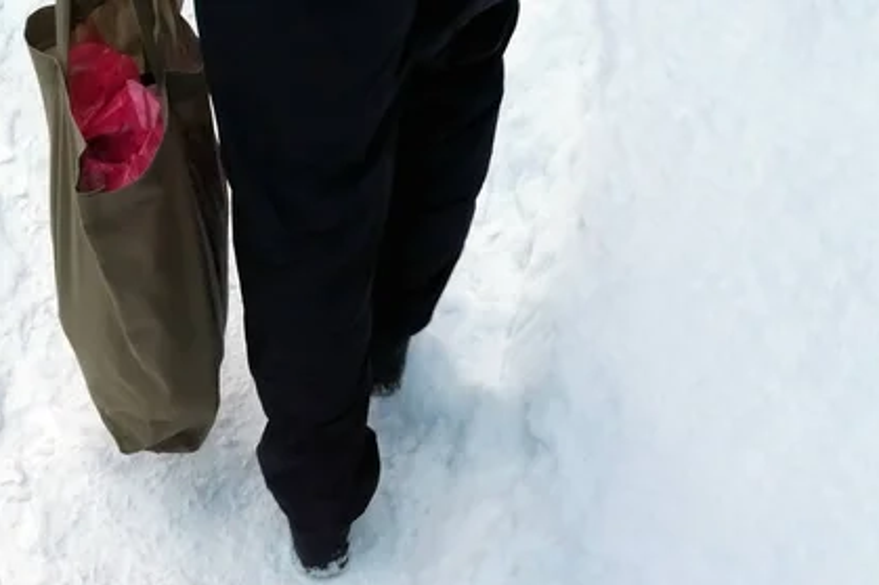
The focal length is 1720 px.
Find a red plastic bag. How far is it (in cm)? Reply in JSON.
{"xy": [112, 114], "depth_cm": 171.0}
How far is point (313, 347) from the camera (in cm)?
163.7
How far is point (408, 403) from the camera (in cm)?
215.1
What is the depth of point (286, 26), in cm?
135.1
